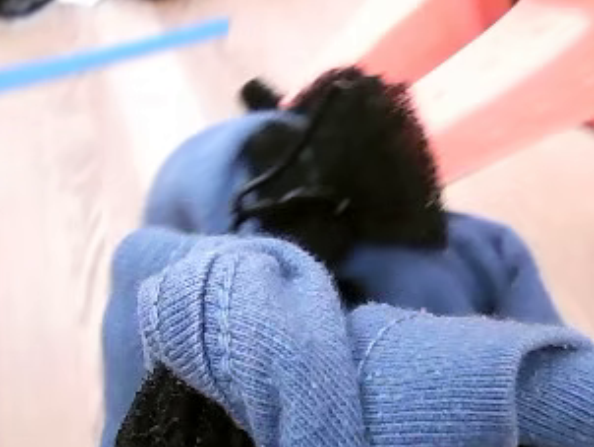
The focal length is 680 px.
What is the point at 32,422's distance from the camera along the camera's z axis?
475mm

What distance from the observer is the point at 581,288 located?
47.8 cm

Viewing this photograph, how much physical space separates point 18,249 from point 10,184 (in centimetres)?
8.8

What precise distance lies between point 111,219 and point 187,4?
370 mm

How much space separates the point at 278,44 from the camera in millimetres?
758

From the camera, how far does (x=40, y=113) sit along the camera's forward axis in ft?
2.368

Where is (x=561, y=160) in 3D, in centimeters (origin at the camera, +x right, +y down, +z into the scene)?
(22.8, -5.4, 56.9)

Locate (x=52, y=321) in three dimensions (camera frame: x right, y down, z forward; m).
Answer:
(-0.178, 0.071, 0.530)

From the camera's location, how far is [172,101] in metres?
0.707

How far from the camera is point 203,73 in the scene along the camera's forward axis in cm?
73.5

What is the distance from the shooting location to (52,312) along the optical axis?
21.10 inches

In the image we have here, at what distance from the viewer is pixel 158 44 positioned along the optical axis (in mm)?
792

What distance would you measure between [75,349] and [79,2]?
1.790 feet

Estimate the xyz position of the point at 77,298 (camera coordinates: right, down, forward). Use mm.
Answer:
(-164, 55, 541)

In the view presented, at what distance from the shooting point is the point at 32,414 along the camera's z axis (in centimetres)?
47.9
